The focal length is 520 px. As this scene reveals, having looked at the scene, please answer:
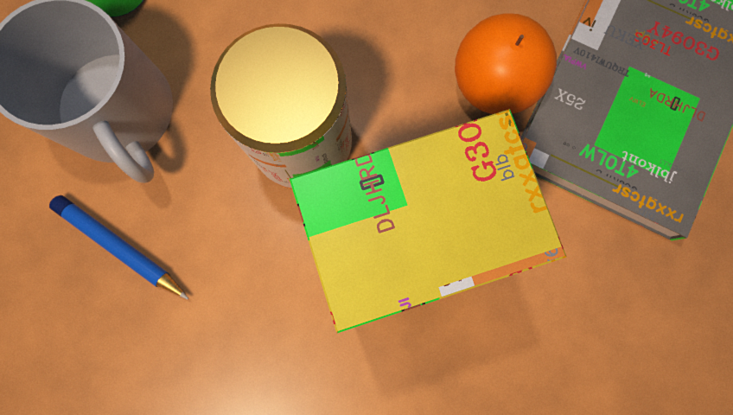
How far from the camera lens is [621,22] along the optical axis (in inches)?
14.96

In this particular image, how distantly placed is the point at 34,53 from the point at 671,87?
0.44 meters

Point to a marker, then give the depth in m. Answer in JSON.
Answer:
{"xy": [114, 245], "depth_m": 0.362}

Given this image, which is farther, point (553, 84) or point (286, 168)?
point (553, 84)

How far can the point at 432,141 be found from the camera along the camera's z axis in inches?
8.73

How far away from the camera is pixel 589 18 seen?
0.38 meters

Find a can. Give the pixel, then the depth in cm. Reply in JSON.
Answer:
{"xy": [283, 100], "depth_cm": 27.6}

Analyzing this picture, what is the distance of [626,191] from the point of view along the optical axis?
14.17 inches

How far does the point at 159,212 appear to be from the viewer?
37.8 cm

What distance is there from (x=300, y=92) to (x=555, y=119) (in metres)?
0.19

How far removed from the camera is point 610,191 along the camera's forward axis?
36.0cm

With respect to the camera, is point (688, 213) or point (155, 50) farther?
point (155, 50)

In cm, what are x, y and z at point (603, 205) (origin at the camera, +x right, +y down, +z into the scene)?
(17.3, -0.2, 37.7)

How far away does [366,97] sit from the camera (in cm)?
39.2

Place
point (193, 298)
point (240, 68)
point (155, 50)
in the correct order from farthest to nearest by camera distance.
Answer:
point (155, 50), point (193, 298), point (240, 68)

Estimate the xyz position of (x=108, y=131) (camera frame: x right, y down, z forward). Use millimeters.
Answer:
(-158, -46, 317)

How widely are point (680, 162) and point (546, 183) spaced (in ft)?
0.30

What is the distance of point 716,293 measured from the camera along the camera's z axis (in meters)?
0.37

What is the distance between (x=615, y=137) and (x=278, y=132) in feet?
0.79
